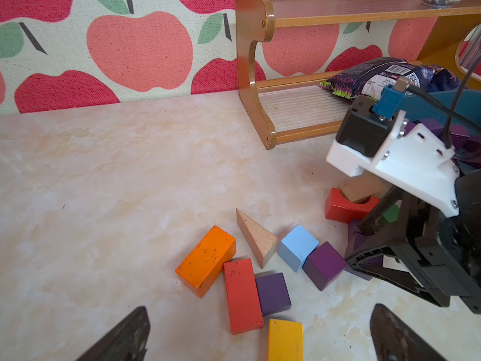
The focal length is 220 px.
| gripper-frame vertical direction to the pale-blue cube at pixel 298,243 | Down |
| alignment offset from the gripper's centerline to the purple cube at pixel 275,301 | 17 mm to the right, then 93 mm down |
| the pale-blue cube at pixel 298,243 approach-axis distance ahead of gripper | 119 mm |
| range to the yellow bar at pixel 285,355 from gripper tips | 117 mm |
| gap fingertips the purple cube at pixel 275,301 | 123 mm |
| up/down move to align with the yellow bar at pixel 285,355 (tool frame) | 107 mm down |
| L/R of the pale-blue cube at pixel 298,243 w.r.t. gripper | Right |
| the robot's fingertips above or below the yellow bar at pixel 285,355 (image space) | Above |
